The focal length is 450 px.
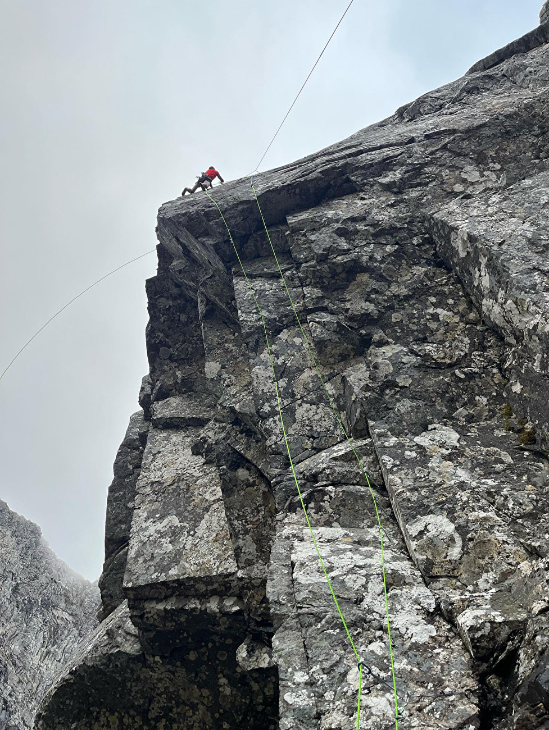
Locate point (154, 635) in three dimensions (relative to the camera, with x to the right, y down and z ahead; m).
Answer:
(-1.65, 3.71, 6.12)

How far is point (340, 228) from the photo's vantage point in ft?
23.9

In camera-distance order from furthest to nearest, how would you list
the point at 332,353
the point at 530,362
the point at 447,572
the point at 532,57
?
the point at 532,57, the point at 332,353, the point at 530,362, the point at 447,572

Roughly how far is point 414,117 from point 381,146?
1.66 meters

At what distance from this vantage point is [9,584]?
15586mm

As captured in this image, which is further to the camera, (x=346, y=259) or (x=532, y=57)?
(x=532, y=57)

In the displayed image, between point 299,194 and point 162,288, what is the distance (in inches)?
150

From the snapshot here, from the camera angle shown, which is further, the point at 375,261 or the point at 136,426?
the point at 136,426

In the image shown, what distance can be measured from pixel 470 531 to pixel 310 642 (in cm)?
157

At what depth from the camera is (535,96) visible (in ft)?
24.6

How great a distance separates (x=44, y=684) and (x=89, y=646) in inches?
363

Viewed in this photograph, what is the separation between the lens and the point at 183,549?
21.1ft

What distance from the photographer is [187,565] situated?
6156 millimetres

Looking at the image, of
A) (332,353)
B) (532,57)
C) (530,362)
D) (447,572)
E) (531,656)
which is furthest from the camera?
(532,57)

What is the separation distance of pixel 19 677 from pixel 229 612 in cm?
1126

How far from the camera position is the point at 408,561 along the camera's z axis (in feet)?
12.7

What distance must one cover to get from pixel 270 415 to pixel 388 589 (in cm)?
276

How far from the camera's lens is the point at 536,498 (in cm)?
380

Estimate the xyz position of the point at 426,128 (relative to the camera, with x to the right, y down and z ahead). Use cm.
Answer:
(278, -431, 814)

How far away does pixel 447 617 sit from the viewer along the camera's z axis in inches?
127

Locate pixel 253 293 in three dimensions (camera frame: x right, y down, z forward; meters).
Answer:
(-0.34, -1.19, 7.40)

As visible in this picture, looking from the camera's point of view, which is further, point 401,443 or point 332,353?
point 332,353

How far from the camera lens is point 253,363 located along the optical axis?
21.4 ft
